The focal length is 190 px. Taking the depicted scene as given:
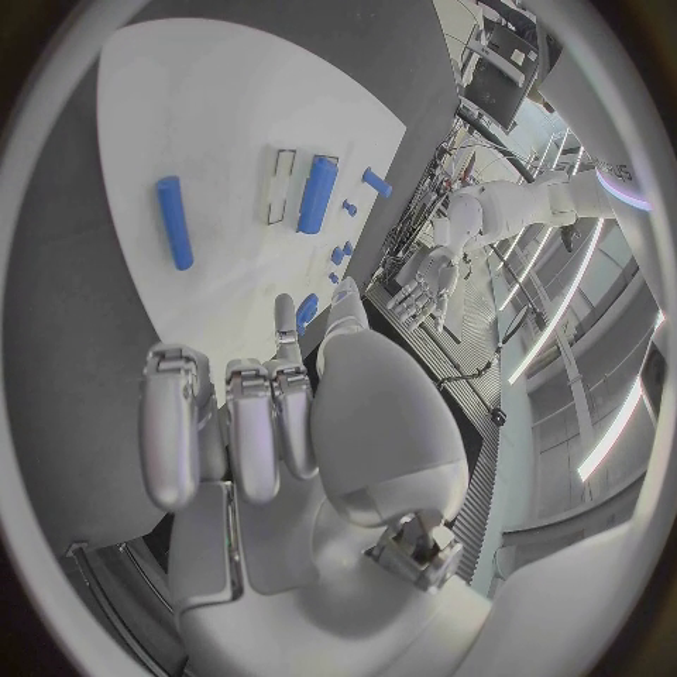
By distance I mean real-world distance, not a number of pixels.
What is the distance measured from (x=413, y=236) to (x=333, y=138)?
2.414 ft

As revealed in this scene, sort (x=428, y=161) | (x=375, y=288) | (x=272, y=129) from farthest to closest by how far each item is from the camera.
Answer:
(x=375, y=288)
(x=428, y=161)
(x=272, y=129)

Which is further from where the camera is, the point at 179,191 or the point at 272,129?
the point at 272,129

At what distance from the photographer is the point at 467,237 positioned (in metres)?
0.320

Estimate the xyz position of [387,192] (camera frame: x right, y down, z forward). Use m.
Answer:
(0.076, -0.162, 0.229)

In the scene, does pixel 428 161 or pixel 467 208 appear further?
pixel 428 161

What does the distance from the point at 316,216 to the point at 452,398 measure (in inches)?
53.72

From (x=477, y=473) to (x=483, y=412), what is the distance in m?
0.489

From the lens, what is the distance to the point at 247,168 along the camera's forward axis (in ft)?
0.373

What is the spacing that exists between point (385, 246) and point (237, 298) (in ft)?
2.351

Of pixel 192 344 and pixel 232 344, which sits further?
pixel 232 344

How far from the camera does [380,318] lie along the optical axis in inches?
48.03

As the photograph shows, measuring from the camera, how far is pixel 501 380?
1.891 m

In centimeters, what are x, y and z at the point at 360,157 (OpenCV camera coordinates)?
(3.7, -19.3, 20.9)

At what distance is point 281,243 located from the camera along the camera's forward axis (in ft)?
0.677

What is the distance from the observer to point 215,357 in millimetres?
220

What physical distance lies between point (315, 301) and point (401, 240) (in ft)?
1.986

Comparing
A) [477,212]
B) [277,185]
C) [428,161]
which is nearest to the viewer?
[277,185]

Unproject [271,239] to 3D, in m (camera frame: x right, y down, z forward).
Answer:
(-0.066, -0.085, 0.188)

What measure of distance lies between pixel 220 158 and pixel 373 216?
0.377 metres

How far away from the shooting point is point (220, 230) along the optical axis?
129 mm

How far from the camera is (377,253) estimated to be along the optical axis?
27.75 inches

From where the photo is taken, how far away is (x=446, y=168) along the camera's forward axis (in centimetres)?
66.3
